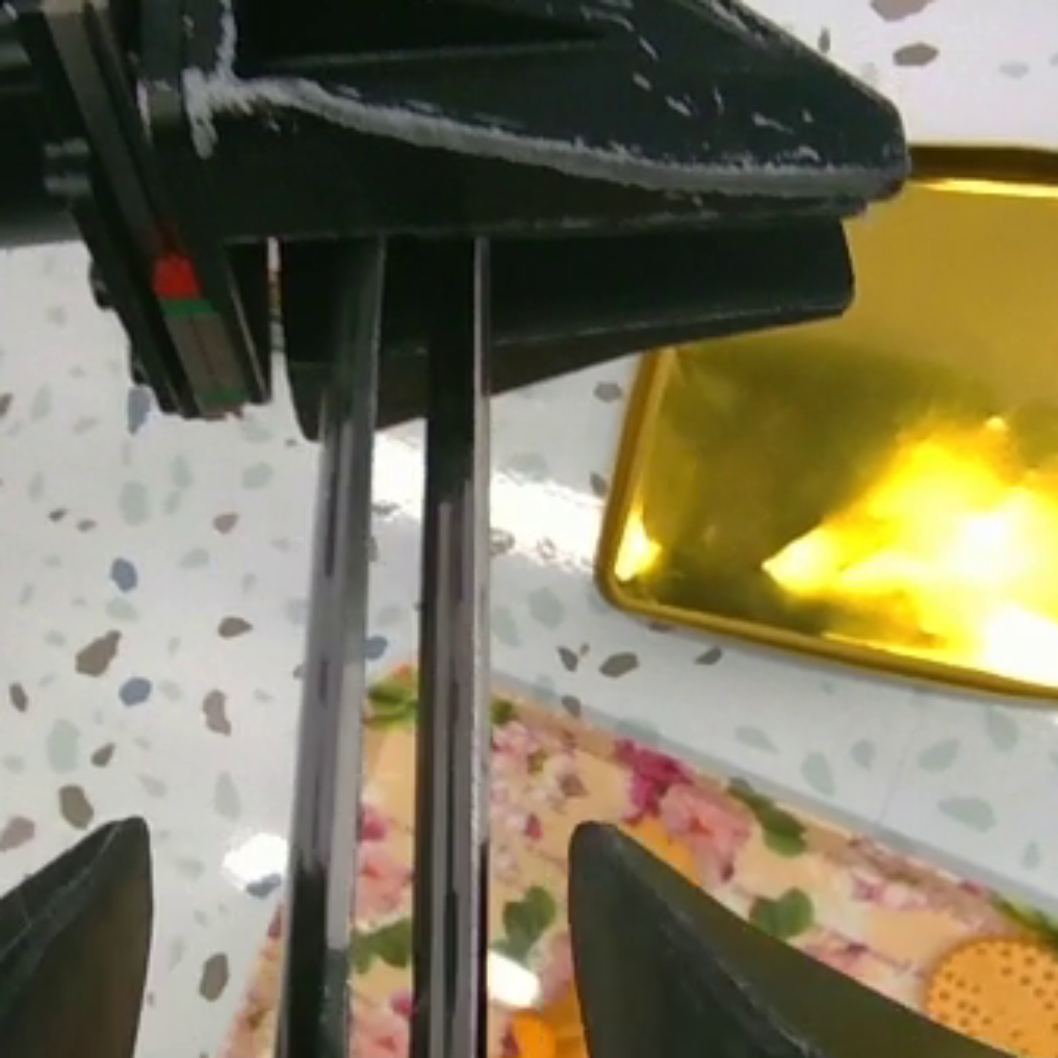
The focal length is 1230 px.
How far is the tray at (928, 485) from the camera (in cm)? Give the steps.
Actual size ~ 17.8 cm
Edge pixels: (863, 663), (981, 148)
Size in pixels = sqrt((981 - 863)**2 + (663 - 148)**2) = 528 px
Depth = focal length * actual size / size in pixels = 1230 * 17.8 / 528 = 41.5 cm
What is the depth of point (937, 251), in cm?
41.7
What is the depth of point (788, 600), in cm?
42.9
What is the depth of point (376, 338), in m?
0.161
